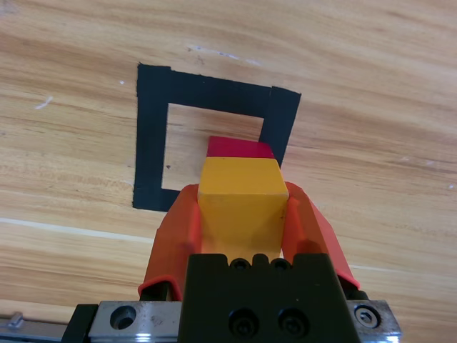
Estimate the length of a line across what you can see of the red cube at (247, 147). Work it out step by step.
Physical size ≈ 4.1 cm
Edge pixels: (208, 146), (270, 148)
Size in the image = √((270 − 208)² + (148 − 146)²) = 62 px
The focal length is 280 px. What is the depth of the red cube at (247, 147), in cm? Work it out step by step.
Depth = focal length × physical size ÷ size in the image = 280 × 4.1 ÷ 62 = 18.5 cm
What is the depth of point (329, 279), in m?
0.075
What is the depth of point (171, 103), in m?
0.179
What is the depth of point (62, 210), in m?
0.213
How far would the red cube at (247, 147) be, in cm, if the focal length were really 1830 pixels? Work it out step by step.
Depth = focal length × physical size ÷ size in the image = 1830 × 4.1 ÷ 62 = 121.0 cm
